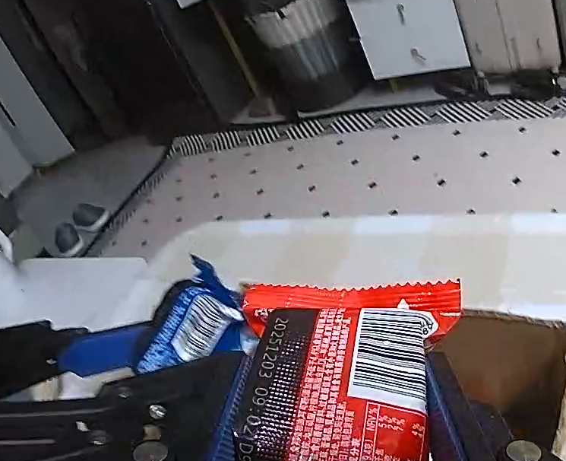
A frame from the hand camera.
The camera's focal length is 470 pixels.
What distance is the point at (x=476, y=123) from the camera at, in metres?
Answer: The point at (x=476, y=123) sits about 1.394 metres away.
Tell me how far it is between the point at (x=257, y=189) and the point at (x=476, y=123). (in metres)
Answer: Estimated: 0.773 metres.
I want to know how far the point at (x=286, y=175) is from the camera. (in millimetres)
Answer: 1617 millimetres or so.
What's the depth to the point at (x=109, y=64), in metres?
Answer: Looks like 2.111 metres.
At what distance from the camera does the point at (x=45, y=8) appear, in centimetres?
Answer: 200.0 centimetres.
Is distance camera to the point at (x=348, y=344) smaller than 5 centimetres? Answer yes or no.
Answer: no
